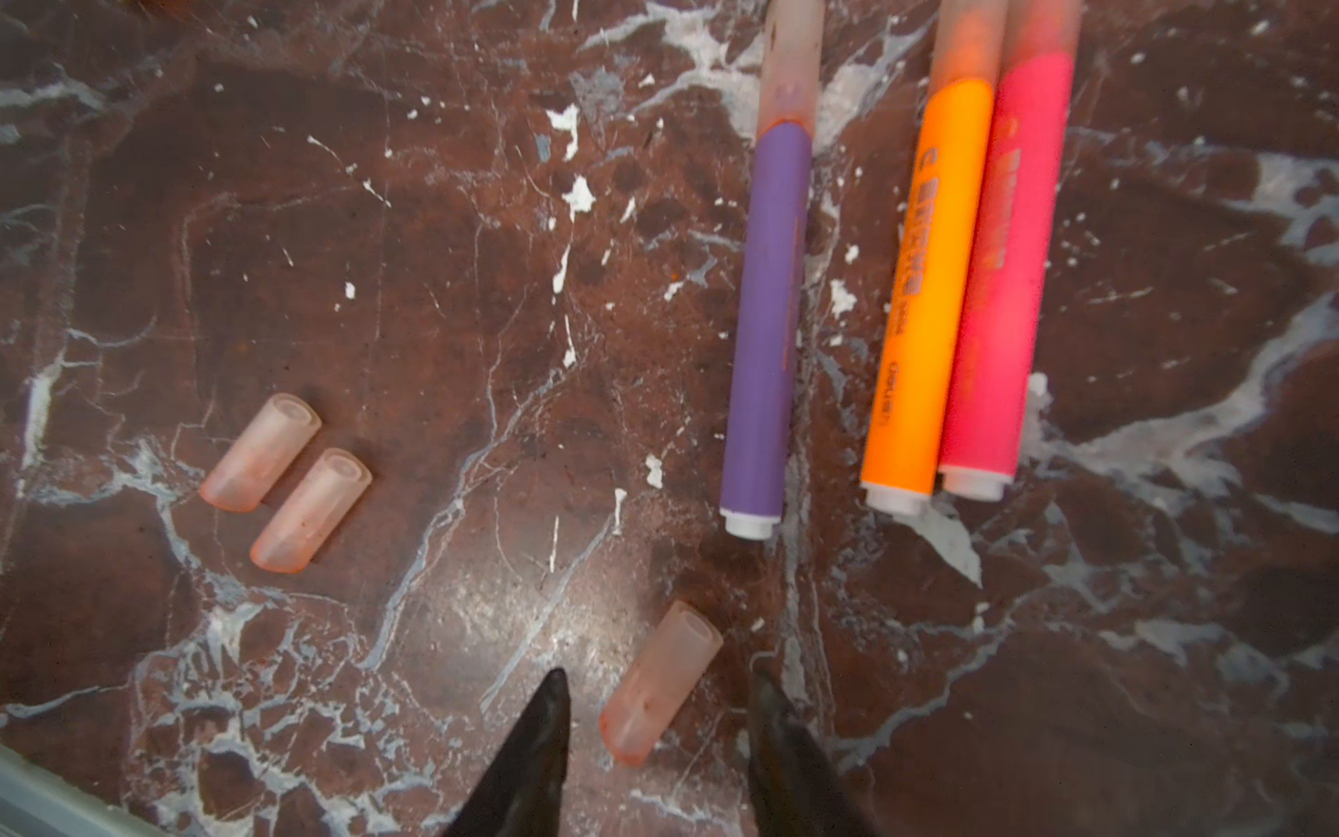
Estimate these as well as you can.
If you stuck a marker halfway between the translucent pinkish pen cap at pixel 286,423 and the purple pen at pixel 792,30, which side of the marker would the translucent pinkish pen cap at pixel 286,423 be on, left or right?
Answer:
Left
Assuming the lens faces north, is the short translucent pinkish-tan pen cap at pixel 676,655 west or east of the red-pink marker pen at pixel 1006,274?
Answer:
West
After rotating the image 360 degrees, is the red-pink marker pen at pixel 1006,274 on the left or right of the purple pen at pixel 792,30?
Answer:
Right
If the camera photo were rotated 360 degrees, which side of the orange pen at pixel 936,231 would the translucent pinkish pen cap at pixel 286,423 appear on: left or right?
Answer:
Left
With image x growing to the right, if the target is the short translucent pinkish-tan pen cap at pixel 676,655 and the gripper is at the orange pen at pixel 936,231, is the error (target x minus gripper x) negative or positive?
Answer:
Negative
